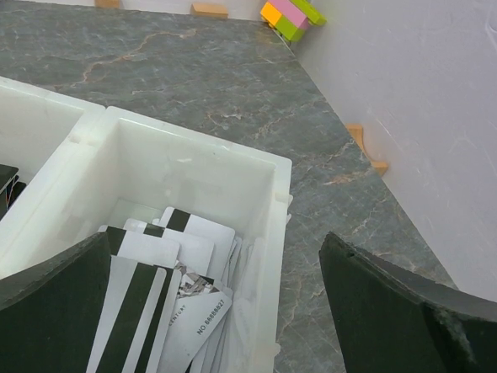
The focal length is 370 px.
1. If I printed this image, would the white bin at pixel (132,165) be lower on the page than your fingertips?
No.
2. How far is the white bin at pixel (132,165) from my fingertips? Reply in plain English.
Looks like 11.8 cm.
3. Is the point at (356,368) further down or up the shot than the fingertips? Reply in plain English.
In the shot, the point at (356,368) appears further down.
